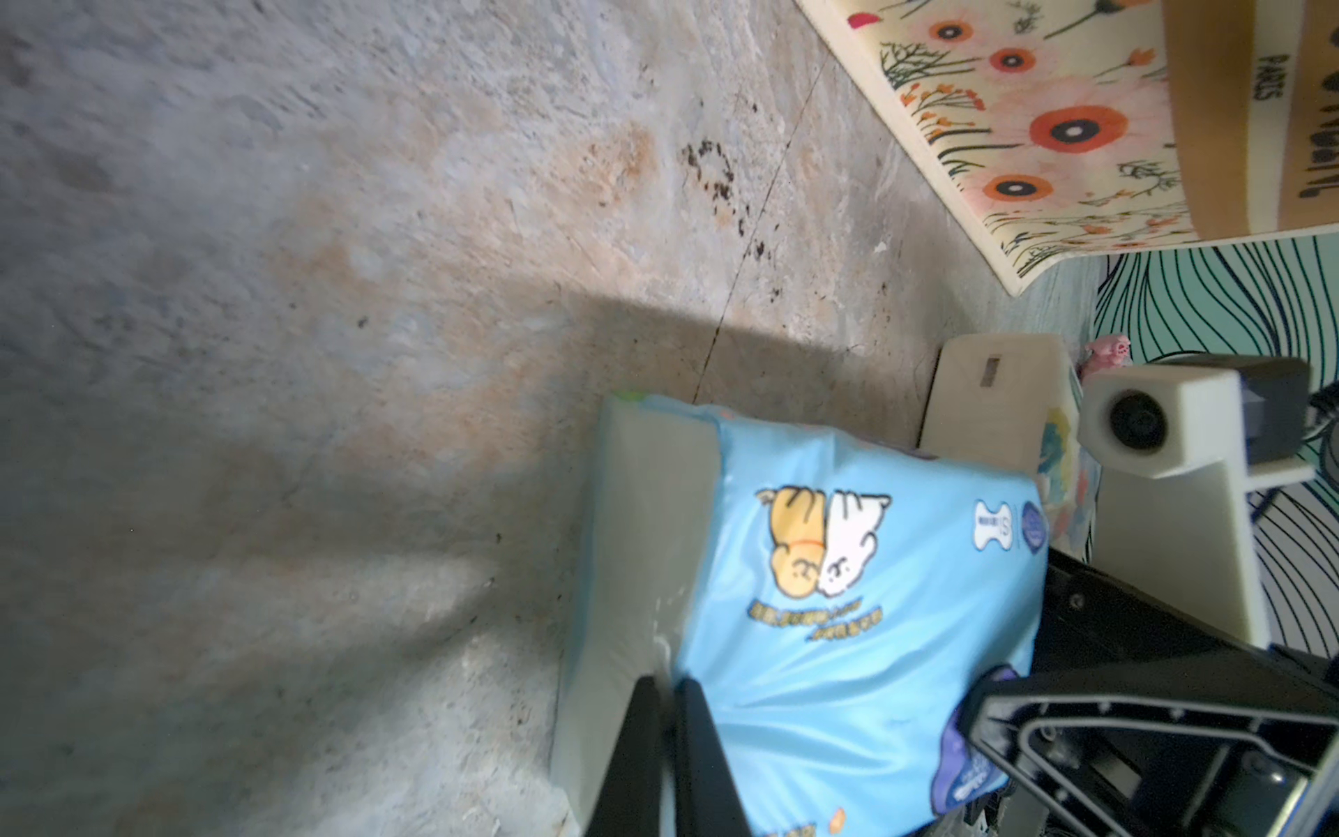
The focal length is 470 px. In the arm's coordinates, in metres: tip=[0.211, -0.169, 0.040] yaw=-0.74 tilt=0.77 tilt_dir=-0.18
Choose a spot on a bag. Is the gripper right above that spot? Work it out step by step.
Bag: at (1051, 129)
Where the gripper would land: (587, 633)
Gap right in the image ≈ 0.190 m
Gap up in the image ≈ 0.153 m
Image right, in the arm's axes = (cos(yaw), sin(yaw)) = (cos(-0.74), sin(-0.74)) = (0.738, -0.674)
Image up, in the arm's axes = (-sin(yaw), cos(yaw)) = (0.674, 0.738)
Move = gap right · image right + gap up · image up = 0.190 · (0.738, -0.674) + 0.153 · (0.674, 0.738) = (0.243, -0.015) m
New position = tip + move = (0.211, -0.169) + (0.243, -0.015) = (0.454, -0.184) m
Distance to move = √(0.243² + (-0.015)²) = 0.243 m
Lined up (within 0.02 m)? 0.243 ≥ 0.02, so no
